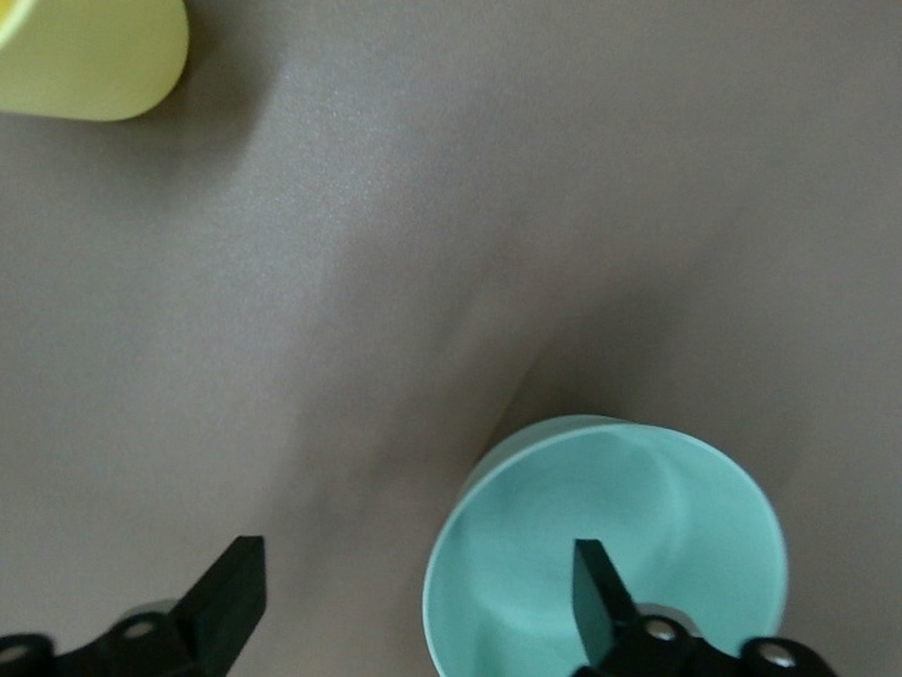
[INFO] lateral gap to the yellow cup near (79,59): Left: 3.0 in.
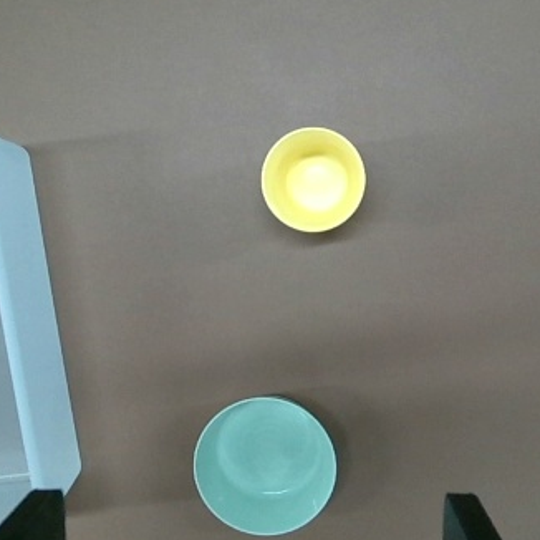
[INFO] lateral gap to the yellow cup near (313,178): Right: 0.9 in.
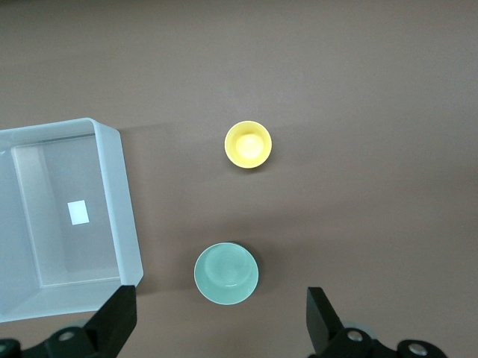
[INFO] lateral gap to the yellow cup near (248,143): Right: 0.9 in.
